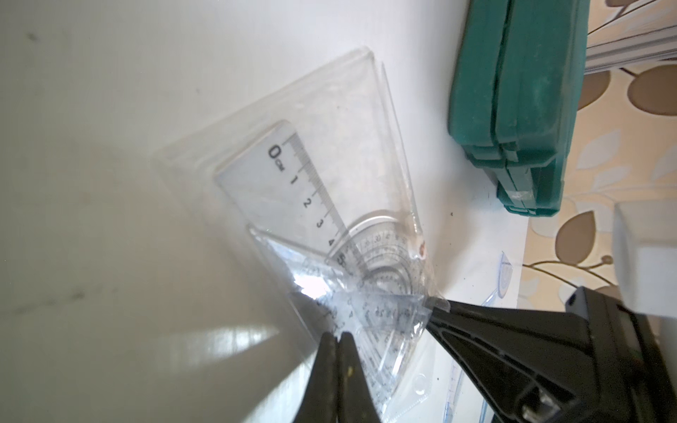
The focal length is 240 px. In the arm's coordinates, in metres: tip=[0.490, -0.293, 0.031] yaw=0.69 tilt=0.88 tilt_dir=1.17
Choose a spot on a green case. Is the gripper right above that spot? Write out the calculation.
Green case: pixel (520, 65)
Going straight down, the gripper lands at: (322, 334)
Error right in the picture ≈ 0.102 m
Error up in the picture ≈ 0.121 m
Picture right, in the arm's axes = (cos(yaw), sin(yaw)) = (cos(0.69), sin(0.69)) = (0.771, 0.637)
Picture up, in the arm's axes = (-sin(yaw), cos(yaw)) = (-0.637, 0.771)
Move = error right * picture right + error up * picture up = 0.102 * (0.771, 0.637) + 0.121 * (-0.637, 0.771) = (0.002, 0.158) m
Goal = tip + move = (0.490, -0.293) + (0.002, 0.158) = (0.492, -0.135) m
Length of the move = sqrt(0.002^2 + 0.158^2) = 0.158 m
Lined up (within 0.02 m)? 0.158 >= 0.02, so no
